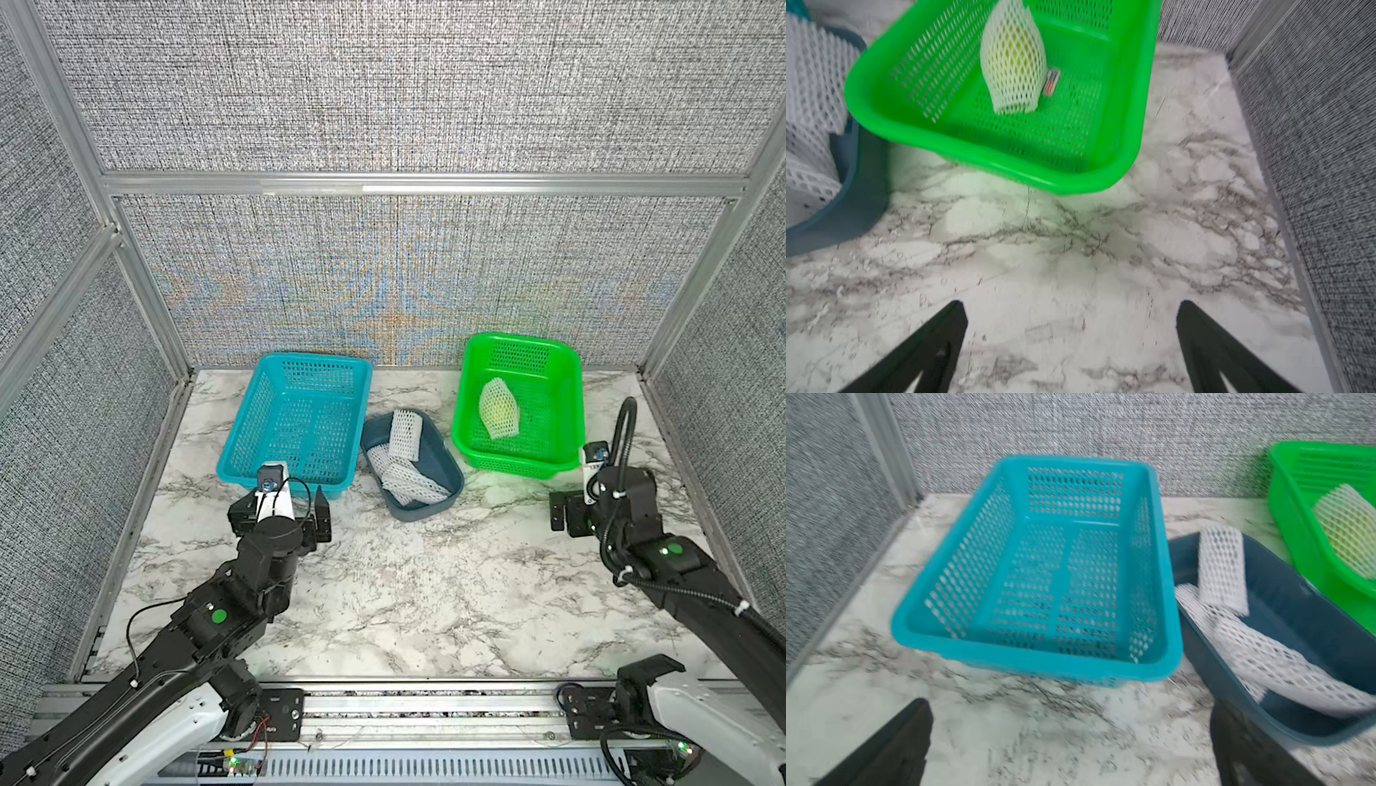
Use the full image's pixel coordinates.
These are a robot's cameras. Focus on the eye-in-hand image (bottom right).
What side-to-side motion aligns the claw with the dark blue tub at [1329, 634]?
right by 28.4 cm

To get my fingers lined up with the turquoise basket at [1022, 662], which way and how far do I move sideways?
left by 3.3 cm

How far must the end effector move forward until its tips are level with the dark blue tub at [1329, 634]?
17.0 cm

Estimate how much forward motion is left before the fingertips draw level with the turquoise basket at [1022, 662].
10.2 cm

